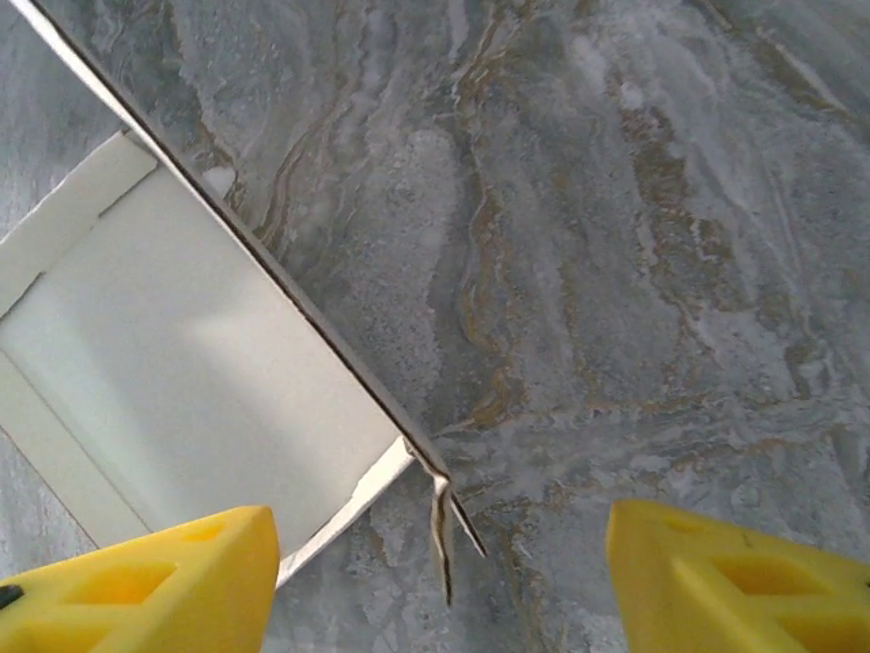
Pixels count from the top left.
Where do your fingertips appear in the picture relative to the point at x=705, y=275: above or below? Below.
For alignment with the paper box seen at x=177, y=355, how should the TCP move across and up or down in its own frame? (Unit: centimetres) 13.8 cm to the left, 6.2 cm down.
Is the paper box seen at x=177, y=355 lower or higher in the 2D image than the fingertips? Higher.
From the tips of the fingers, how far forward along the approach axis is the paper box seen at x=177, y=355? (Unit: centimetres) 17.9 cm.
